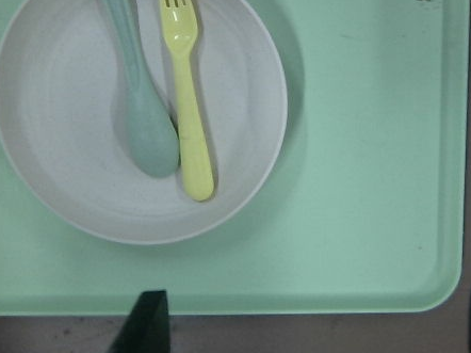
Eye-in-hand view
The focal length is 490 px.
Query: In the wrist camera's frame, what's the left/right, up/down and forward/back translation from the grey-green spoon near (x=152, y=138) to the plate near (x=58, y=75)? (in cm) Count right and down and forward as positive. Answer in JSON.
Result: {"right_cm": -6.0, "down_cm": -4.2, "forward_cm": -1.0}
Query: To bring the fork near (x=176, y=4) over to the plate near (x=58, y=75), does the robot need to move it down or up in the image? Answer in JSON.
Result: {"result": "down"}
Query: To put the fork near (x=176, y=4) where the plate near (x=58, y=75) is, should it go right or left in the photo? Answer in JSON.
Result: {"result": "left"}
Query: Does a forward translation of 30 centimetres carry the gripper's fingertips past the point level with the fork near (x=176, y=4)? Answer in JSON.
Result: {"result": true}
